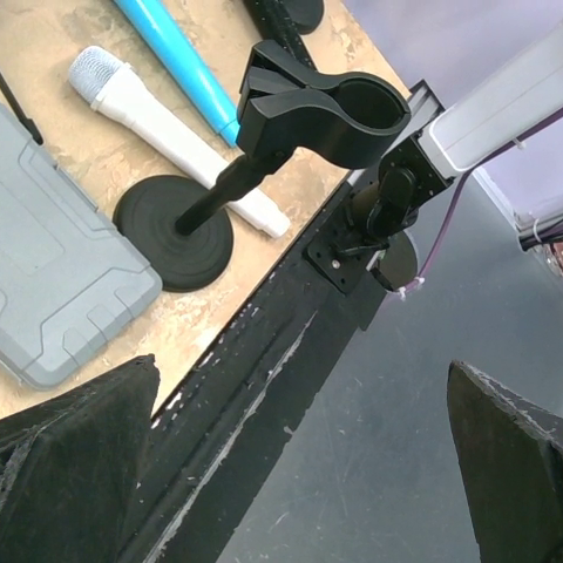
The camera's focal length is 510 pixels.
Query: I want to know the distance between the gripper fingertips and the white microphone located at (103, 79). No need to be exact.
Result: 37 centimetres
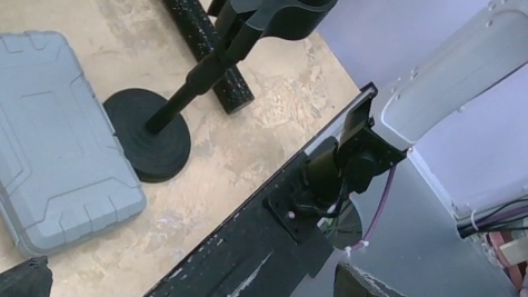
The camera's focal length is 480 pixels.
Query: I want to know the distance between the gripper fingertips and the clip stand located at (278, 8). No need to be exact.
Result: 25 centimetres
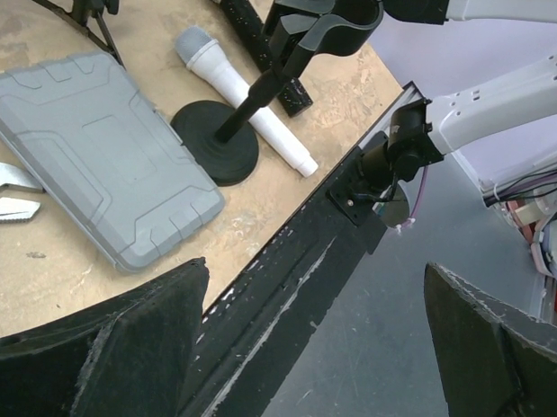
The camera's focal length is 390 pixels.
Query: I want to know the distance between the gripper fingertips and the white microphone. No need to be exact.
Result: 39 centimetres
